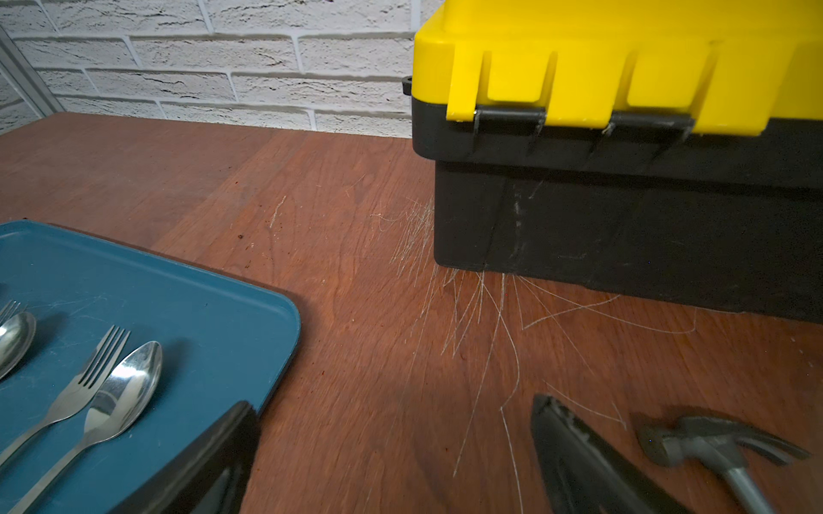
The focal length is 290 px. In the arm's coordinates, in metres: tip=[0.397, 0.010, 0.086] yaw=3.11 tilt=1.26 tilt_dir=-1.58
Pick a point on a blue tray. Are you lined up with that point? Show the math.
Blue tray: pixel (90, 284)
Going straight down, the gripper lands at: (409, 470)
Error right in the image ~ -0.273 m
Error up in the image ~ 0.123 m
Image right, in the arm's axes = (cos(yaw), sin(yaw)) = (cos(3.11), sin(3.11)) = (-1.000, 0.032)
Image up, in the arm's axes = (-sin(yaw), cos(yaw)) = (-0.032, -1.000)
Move = error right * image right + error up * image up = -0.273 * (-1.000, 0.032) + 0.123 * (-0.032, -1.000) = (0.269, -0.132) m
Goal = tip + move = (0.397, 0.010) + (0.269, -0.132) = (0.666, -0.122) m
Distance to move = sqrt(0.269**2 + (-0.132)**2) = 0.300 m
Lined up (within 0.02 m)? 0.300 >= 0.02, so no
